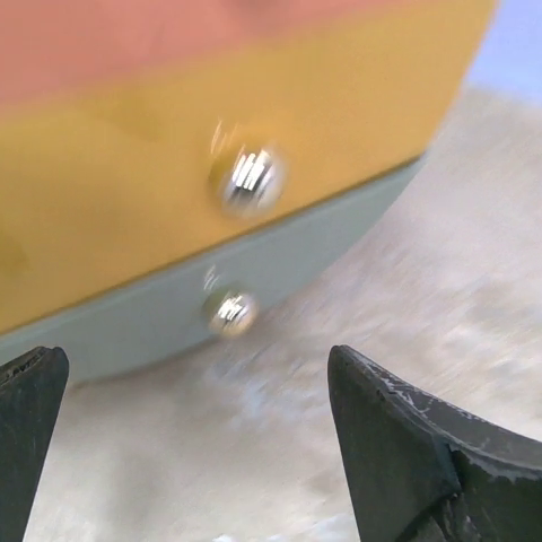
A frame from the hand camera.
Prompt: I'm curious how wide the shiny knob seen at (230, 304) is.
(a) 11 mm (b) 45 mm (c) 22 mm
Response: (c) 22 mm

